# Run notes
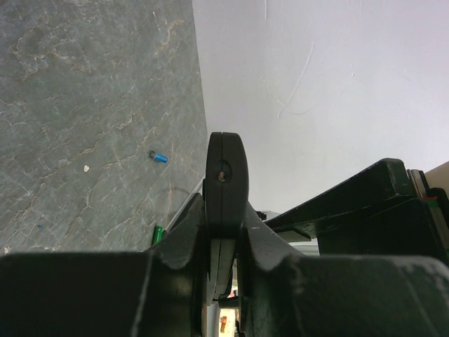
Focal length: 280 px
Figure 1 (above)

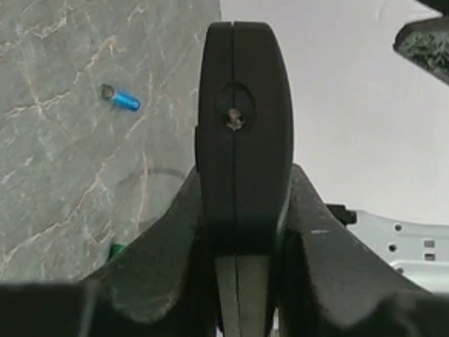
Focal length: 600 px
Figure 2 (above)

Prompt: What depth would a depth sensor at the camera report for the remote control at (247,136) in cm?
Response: 8.4cm

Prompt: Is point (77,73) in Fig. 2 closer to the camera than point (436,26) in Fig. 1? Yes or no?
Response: Yes

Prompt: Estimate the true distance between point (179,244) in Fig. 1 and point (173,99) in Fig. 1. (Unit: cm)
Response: 44.1cm

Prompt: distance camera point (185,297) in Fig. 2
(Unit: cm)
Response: 7.6cm

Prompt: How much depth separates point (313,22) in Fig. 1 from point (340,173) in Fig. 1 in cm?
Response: 12.0cm

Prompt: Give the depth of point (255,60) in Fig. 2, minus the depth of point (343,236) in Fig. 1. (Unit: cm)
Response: -9.0cm

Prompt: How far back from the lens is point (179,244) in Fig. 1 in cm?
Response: 8.5cm

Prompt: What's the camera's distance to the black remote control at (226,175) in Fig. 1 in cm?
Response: 8.8cm

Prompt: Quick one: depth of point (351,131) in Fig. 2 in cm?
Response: 77.7cm

